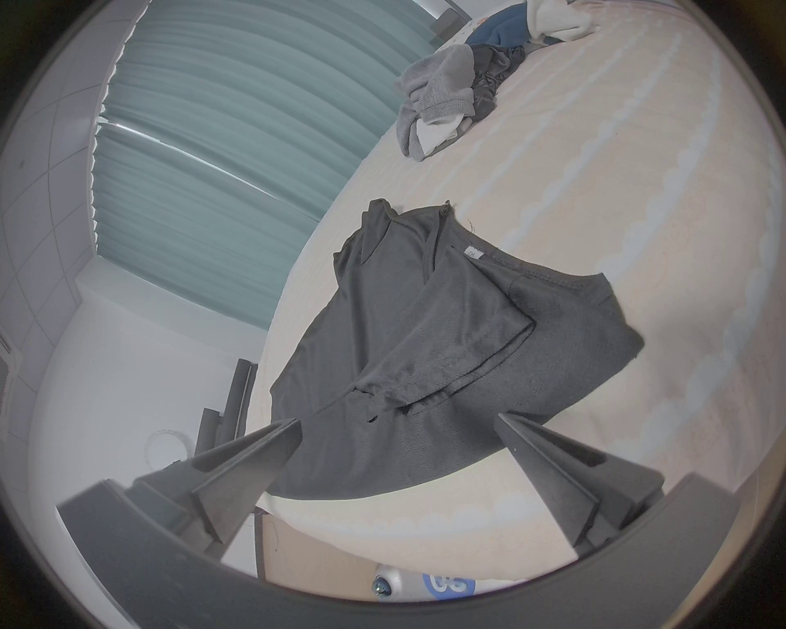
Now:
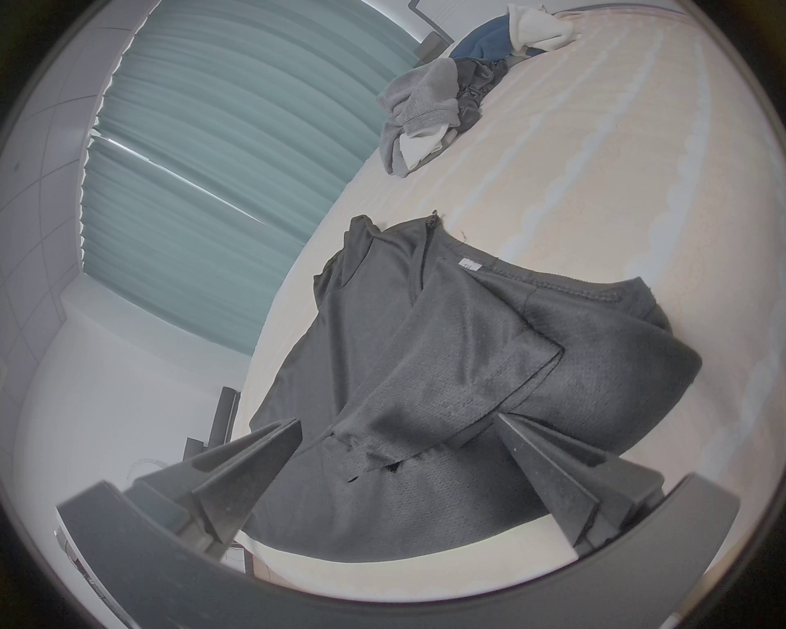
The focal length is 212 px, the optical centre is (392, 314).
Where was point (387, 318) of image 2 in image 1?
[403, 293]
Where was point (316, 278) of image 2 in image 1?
[335, 255]
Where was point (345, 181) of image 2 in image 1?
[359, 156]
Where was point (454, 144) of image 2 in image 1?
[468, 133]
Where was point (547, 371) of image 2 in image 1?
[522, 338]
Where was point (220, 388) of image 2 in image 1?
[235, 360]
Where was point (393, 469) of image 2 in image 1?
[405, 412]
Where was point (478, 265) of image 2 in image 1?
[480, 253]
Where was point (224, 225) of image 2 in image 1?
[238, 202]
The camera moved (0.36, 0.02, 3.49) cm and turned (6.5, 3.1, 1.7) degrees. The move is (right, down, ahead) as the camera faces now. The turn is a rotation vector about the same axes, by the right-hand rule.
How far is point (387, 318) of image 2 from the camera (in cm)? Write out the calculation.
In image 1: (403, 293)
Lens distortion: small
With the camera's turn undone = (403, 293) rotated by (-6.5, -3.1, -1.7) degrees = (391, 317)
Parallax in x = 391 − 387 = 4 px, too small to triangulate
Depth by eye ≈ 19.5 cm
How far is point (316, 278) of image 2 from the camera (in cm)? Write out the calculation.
In image 1: (335, 255)
Lens distortion: small
With the camera's turn undone = (335, 255) rotated by (-6.5, -3.1, -1.7) degrees = (323, 281)
Parallax in x = 323 − 316 = 7 px, too small to triangulate
Depth by eye ≈ 39.3 cm
